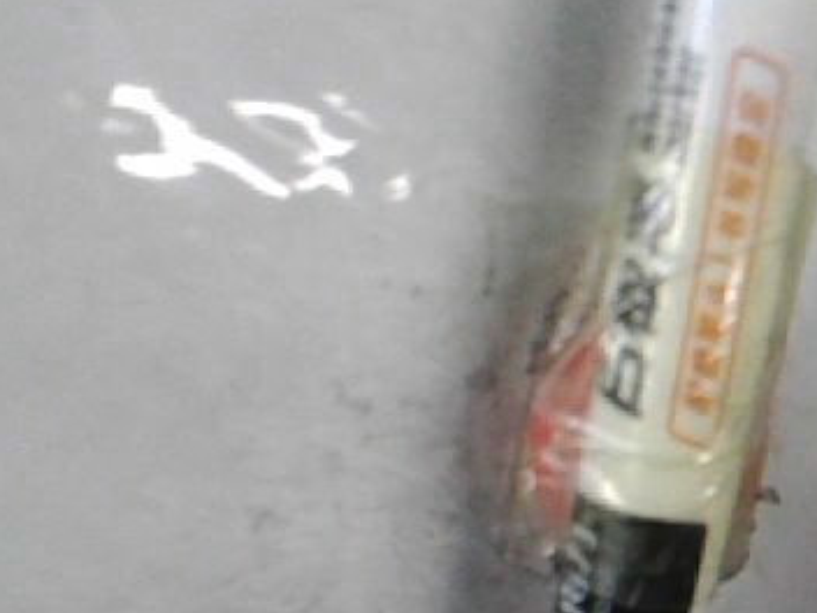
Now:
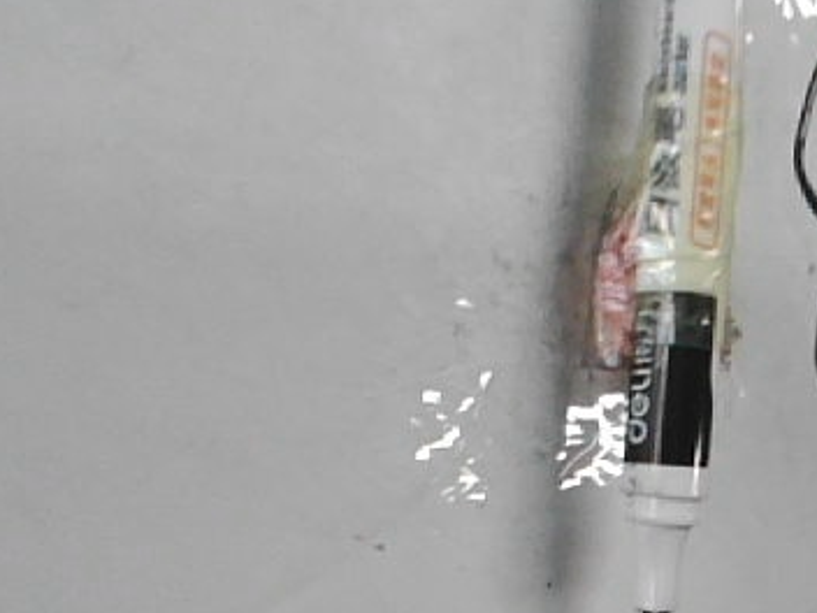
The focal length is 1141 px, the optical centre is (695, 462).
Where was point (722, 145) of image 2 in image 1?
[748, 265]
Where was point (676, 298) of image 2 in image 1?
[632, 529]
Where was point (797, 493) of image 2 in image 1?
out of view
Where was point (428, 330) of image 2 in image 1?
[203, 531]
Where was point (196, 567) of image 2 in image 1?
out of view
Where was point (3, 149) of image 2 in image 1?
out of view
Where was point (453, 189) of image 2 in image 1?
[259, 293]
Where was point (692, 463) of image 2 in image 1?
out of view
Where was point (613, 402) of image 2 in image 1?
hidden
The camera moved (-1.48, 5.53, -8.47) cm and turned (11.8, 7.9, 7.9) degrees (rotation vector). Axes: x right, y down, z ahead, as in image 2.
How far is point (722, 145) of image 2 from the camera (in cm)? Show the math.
In image 1: (748, 265)
Lens distortion: small
Without the rotation = (748, 265) rotated by (-11.8, -7.9, -7.9) degrees = (579, 507)
Disparity in y = 507 - 145 = 362 px
Pixels from centre = 507 - 462 = 45 px
Depth = (focal length × move down - pixels from centre × move ahead) / disparity = (1141 × 5.53 - 45 × (-8.47)) / 362 = (6309.73 - (-381.15)) / 362 = 6690.88 / 362 = 18.5 cm
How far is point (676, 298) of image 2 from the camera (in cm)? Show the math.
In image 1: (632, 529)
Lens distortion: small
Without the rotation = (632, 529) rotated by (-11.8, -7.9, -7.9) degrees = (494, 794)
Disparity in y = 794 - 298 = 496 px
Pixels from centre = 794 - 462 = 332 px
Depth = (focal length × move down - pixels from centre × move ahead) / disparity = (1141 × 5.53 - 332 × (-8.47)) / 496 = (6309.73 - (-2812.04)) / 496 = 9121.77 / 496 = 18.4 cm
